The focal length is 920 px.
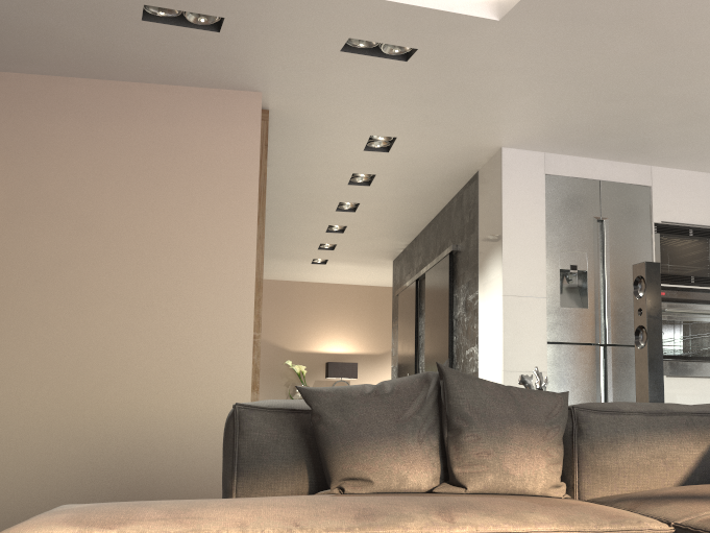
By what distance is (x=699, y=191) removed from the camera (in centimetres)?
668

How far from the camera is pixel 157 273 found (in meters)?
5.17

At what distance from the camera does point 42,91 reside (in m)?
5.26

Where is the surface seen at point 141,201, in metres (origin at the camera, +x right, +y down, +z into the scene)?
(-1.17, -0.36, 5.22)

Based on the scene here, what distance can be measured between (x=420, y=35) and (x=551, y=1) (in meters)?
0.71

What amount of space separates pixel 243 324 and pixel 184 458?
78 centimetres

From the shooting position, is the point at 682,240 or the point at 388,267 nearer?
the point at 682,240

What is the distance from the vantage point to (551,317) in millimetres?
6190

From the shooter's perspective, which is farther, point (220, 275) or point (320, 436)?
point (220, 275)

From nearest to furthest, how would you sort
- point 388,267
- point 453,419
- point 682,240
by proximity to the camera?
point 453,419
point 682,240
point 388,267

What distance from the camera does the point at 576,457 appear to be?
2900 millimetres

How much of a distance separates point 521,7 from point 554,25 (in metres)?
0.25

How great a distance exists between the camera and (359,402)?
8.76 feet

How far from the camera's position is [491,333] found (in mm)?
6334

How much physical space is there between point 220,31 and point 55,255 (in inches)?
60.5

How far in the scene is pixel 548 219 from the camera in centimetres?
631

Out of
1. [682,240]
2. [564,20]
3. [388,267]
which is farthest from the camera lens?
[388,267]

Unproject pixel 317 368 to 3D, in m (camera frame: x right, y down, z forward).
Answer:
(-0.50, 1.38, 12.52)

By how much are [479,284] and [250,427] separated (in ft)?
13.6

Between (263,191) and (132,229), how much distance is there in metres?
0.82

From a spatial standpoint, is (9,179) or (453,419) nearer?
(453,419)

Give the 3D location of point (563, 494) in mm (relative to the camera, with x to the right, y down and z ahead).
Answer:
(616, 677, 2659)

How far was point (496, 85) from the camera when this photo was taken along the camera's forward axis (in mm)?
5127
